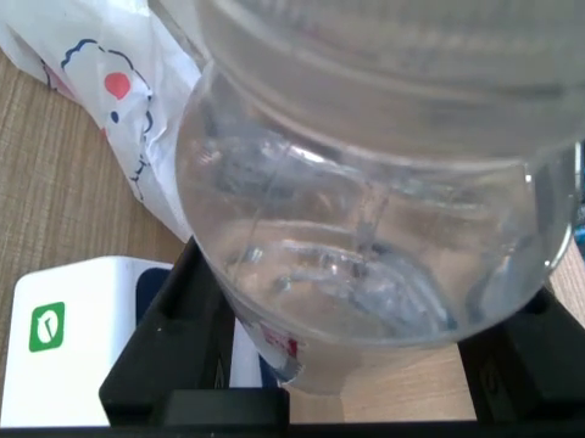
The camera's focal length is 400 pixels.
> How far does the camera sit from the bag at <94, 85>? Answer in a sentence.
The camera sees the bag at <94, 85> at a depth of 20.0 cm.
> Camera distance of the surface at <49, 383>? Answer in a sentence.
In this image, the depth of the surface at <49, 383> is roughly 14.7 cm.
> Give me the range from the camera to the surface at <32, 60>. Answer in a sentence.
Measured from the camera, the surface at <32, 60> is 20.4 cm away.
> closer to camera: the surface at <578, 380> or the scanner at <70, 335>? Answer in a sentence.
When the surface at <578, 380> and the scanner at <70, 335> are compared by distance to the camera, the closer is the surface at <578, 380>.
